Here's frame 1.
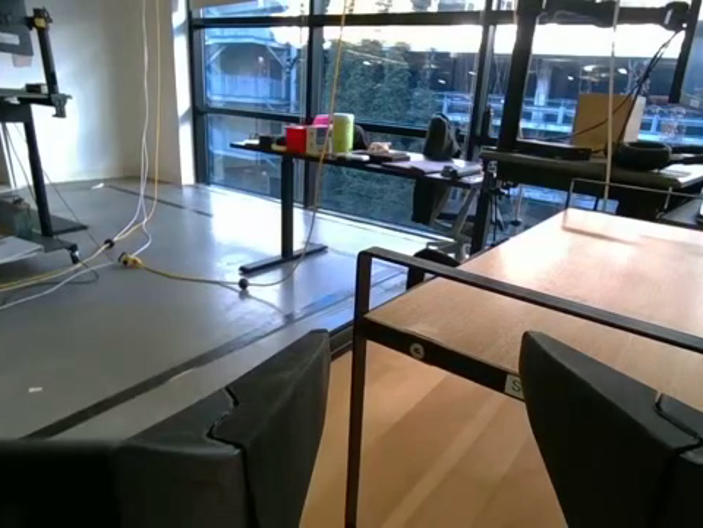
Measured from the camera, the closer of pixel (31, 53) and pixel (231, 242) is pixel (31, 53).
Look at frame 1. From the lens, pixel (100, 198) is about 14.3 ft away.
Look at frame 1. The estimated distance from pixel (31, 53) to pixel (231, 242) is 5.1 ft.
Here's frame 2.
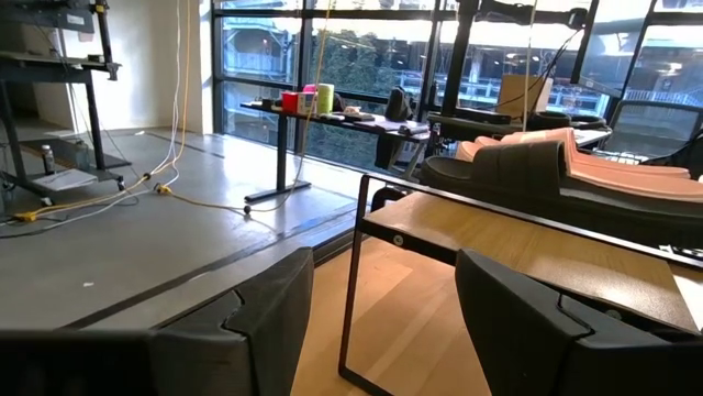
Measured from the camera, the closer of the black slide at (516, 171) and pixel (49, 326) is the black slide at (516, 171).
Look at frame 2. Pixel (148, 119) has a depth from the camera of 15.2 ft.
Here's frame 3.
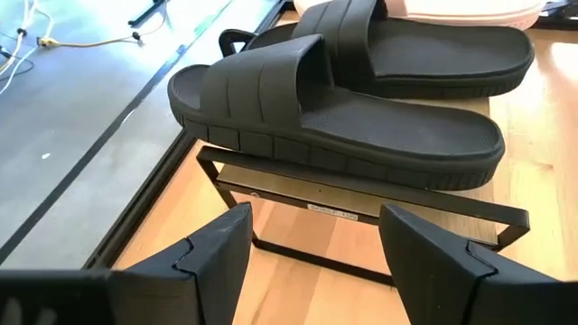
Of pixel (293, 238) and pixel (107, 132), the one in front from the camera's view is pixel (293, 238).
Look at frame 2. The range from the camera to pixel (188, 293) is 5.7 ft.
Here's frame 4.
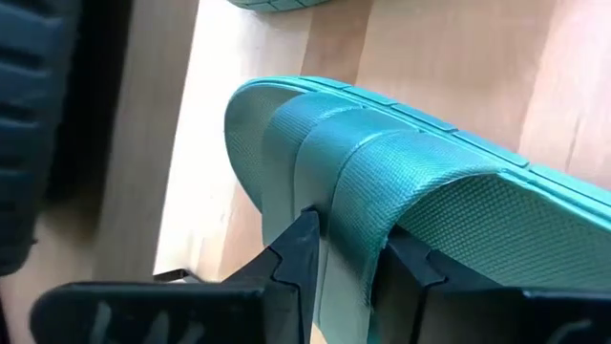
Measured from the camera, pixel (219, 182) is 0.9 ft away.
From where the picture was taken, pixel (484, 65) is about 0.5 ft away.
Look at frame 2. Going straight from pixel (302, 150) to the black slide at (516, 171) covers 11.4 ft.
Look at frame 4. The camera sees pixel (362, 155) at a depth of 0.3 ft.
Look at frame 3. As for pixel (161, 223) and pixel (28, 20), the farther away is pixel (28, 20).
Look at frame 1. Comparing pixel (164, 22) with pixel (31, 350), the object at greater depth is pixel (164, 22).
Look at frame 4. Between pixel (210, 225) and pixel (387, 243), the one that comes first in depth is pixel (387, 243).
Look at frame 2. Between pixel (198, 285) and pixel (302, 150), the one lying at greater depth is pixel (302, 150).
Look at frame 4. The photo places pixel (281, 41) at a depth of 0.8 ft.
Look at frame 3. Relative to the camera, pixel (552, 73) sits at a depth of 1.5 ft.
